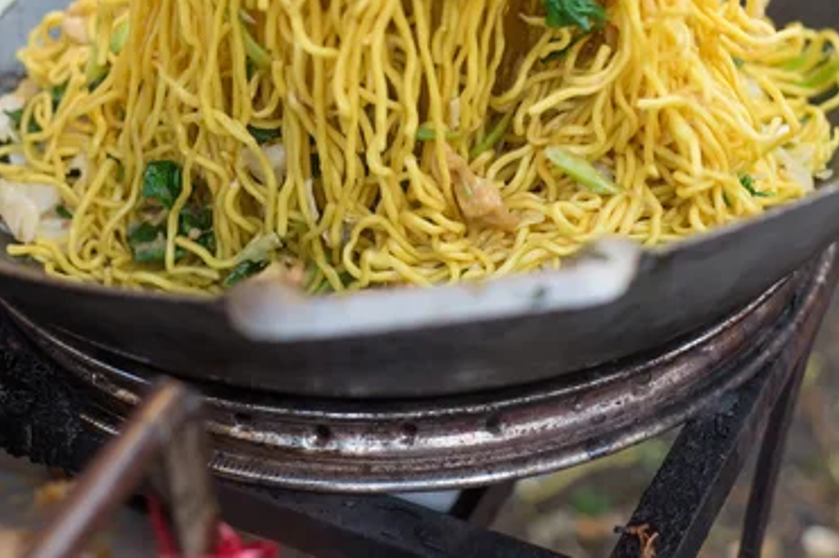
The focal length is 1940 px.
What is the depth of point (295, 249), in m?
0.90
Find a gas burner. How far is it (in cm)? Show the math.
Location: (453, 425)
Opposite edges: (100, 432), (785, 344)
Apparent size = √((785 - 100)² + (432 - 344)²) = 691 px
Real size ≈ 28.7 cm
Depth = focal length × real size / apparent size = 1940 × 28.7 / 691 = 80.6 cm
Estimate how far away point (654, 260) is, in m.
0.71
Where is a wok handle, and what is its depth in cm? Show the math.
Location: (433, 301)
Opposite edges: (229, 319), (636, 274)
Apparent size = √((636 - 229)² + (319 - 274)²) = 409 px
Real size ≈ 14.4 cm
Depth = focal length × real size / apparent size = 1940 × 14.4 / 409 = 68.3 cm
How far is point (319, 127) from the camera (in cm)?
86.6
